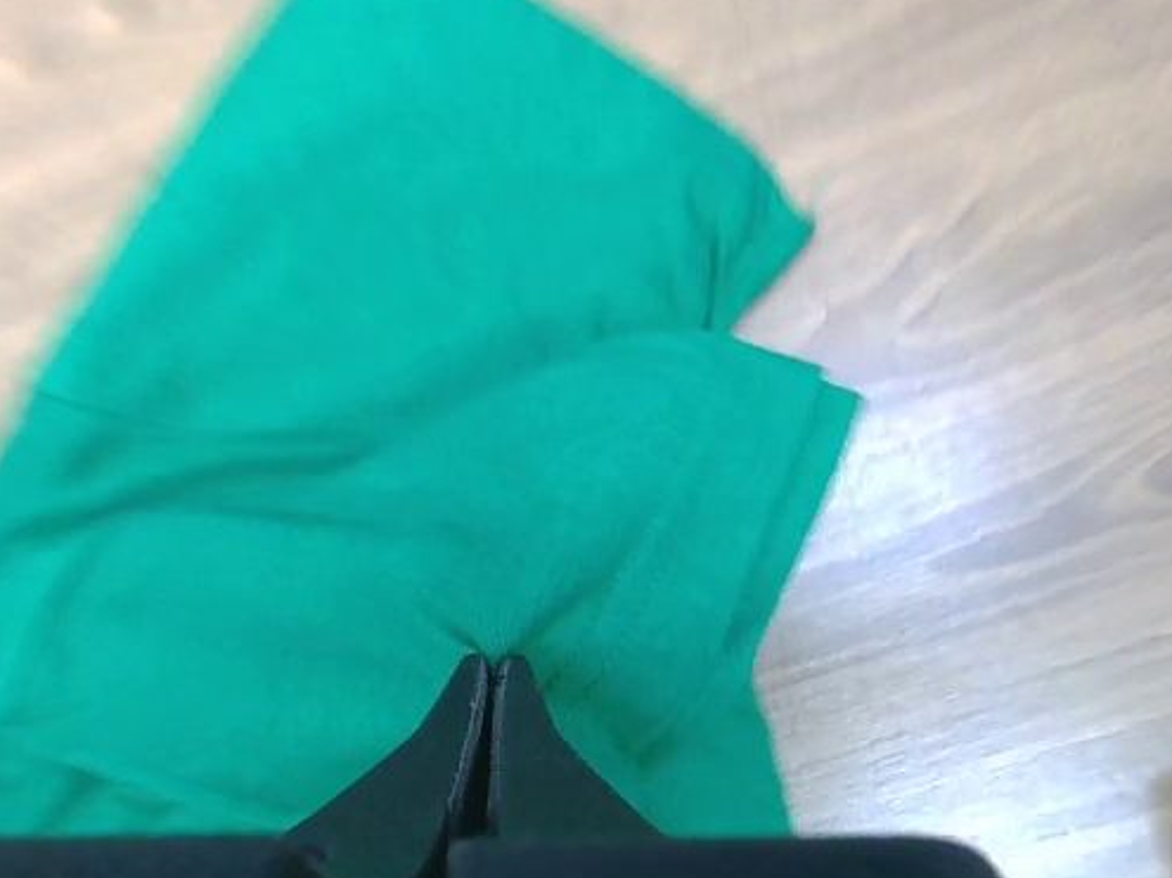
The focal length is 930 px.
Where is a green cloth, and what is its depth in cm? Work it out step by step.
Pixel: (396, 403)
Opposite edges: (24, 408), (853, 408)
Apparent span = 853 - 24 = 829 px
Real span: about 24.5 cm
Depth = focal length * real span / apparent span = 930 * 24.5 / 829 = 27.5 cm
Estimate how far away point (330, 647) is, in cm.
26.2
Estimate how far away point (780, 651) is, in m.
0.255
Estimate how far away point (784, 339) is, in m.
0.257
